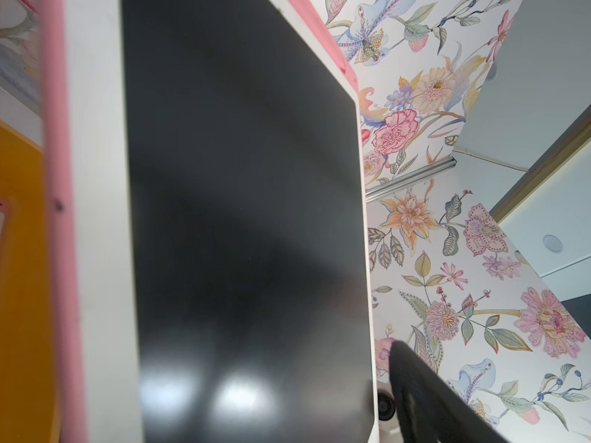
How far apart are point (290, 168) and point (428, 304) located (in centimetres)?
83.4

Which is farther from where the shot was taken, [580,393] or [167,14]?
[580,393]

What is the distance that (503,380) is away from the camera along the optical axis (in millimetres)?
670

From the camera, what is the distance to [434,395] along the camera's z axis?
6.9 centimetres

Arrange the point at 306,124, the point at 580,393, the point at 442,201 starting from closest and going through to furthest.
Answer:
the point at 306,124 < the point at 580,393 < the point at 442,201

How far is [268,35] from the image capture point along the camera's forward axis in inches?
3.76

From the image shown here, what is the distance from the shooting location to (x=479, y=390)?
0.670 meters

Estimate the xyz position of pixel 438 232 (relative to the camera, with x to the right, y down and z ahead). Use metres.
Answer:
(0.494, 0.035, 0.865)

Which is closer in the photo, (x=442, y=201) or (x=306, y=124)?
(x=306, y=124)

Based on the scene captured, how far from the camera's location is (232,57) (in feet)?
0.263

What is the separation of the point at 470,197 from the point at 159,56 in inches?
41.97

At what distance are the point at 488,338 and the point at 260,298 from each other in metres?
0.886

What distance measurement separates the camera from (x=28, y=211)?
0.952 ft

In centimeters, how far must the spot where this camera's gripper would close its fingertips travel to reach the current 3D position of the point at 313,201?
6.1

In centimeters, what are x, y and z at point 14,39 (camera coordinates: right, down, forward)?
(-38.4, -23.3, 33.0)

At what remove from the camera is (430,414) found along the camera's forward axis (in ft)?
0.232

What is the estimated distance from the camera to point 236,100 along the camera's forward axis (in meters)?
0.080

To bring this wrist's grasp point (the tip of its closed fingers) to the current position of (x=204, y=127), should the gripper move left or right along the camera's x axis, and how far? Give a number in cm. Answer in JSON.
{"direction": "left", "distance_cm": 2.5}

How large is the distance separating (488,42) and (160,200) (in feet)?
2.695

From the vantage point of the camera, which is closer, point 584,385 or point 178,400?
point 178,400

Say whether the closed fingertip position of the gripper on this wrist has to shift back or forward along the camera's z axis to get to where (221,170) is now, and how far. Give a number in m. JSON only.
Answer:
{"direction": "back", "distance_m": 0.022}

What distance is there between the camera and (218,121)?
0.074 m

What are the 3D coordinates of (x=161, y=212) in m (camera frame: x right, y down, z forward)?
(-0.033, -0.002, 0.060)

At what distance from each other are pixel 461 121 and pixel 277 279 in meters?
0.945

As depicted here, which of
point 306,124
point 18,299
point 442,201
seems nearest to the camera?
point 306,124

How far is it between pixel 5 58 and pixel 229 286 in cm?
52.6

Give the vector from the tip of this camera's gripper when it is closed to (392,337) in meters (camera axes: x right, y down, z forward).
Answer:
(0.293, 0.277, 0.661)
